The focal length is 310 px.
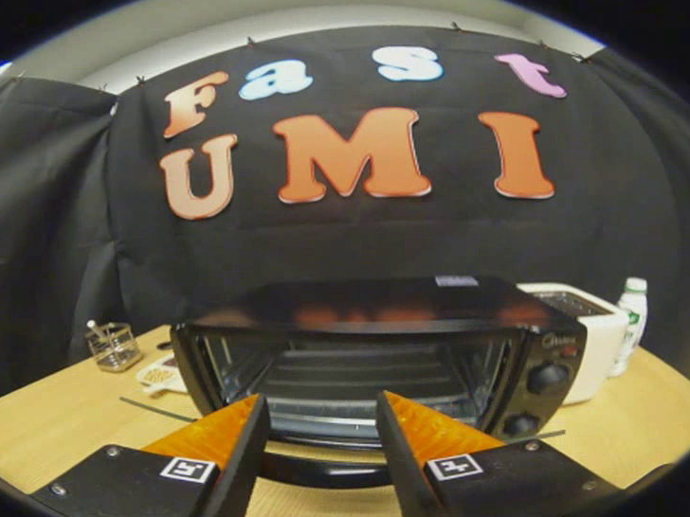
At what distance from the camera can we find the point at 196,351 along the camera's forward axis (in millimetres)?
263

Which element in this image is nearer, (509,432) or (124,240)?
(509,432)

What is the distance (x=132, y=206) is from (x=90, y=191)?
0.705 ft

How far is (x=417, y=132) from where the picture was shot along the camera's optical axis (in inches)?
27.29

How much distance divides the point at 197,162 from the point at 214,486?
93.8 cm

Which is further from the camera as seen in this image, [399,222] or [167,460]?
[399,222]

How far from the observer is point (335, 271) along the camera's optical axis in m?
0.786

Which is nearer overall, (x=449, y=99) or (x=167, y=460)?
(x=167, y=460)

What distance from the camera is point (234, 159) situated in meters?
0.785

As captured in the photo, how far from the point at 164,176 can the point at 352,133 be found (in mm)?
596

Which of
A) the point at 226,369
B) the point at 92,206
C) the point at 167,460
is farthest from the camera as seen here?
the point at 92,206

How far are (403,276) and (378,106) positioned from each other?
49.9cm

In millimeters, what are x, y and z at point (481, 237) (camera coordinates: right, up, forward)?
(331, 66, 707)

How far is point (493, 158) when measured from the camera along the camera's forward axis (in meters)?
0.669

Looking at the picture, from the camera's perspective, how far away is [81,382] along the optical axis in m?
0.443

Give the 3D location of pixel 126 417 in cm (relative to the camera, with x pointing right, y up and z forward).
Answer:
(-35.1, -28.4, 34.3)

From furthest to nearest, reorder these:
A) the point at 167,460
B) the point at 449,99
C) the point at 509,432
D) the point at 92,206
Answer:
the point at 92,206, the point at 449,99, the point at 509,432, the point at 167,460

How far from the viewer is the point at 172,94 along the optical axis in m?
0.786

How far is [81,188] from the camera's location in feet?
2.599

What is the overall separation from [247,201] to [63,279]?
0.758 m

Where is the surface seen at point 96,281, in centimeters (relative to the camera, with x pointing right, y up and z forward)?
(-87.5, -6.6, 84.0)

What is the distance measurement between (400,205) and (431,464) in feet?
2.312

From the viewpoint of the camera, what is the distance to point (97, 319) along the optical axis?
2.722 ft
